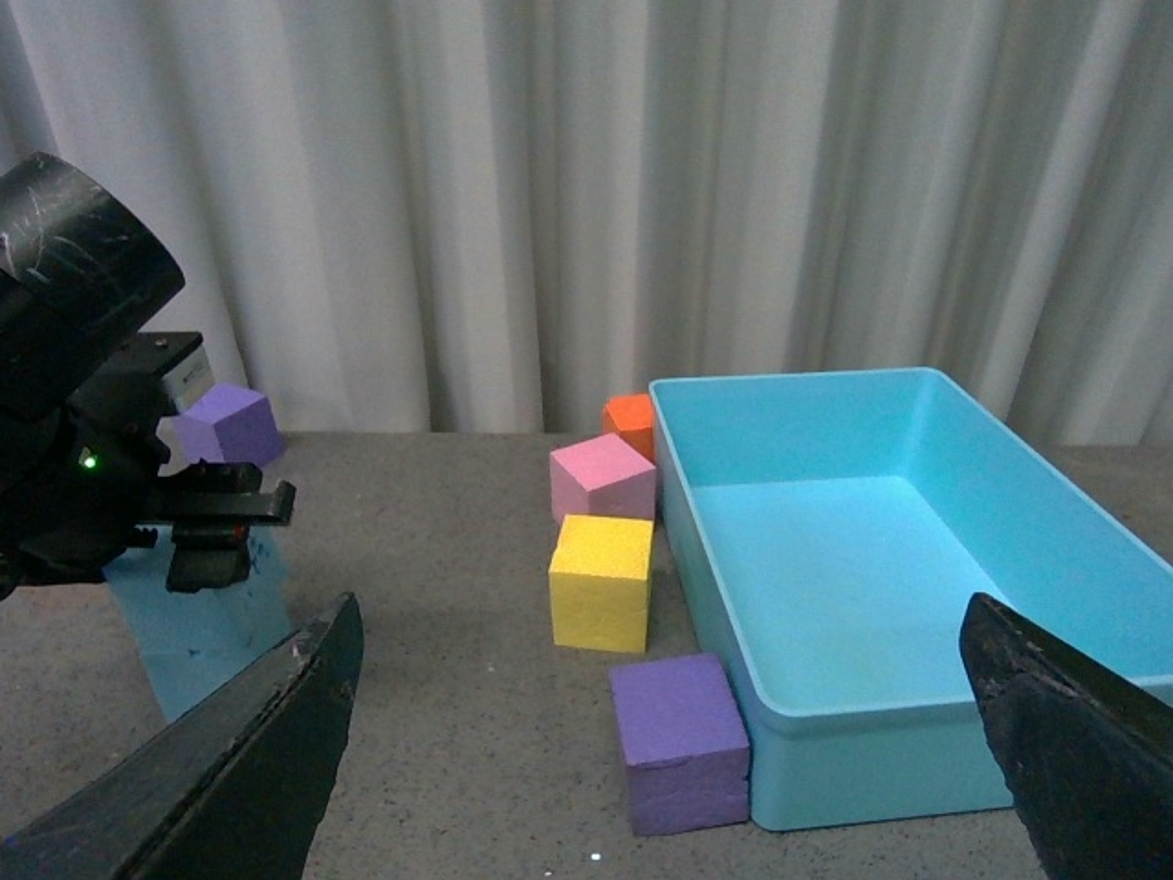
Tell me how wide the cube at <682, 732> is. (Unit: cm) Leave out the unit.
5.7
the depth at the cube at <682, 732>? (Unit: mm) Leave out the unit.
342
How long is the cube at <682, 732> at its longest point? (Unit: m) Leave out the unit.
0.081
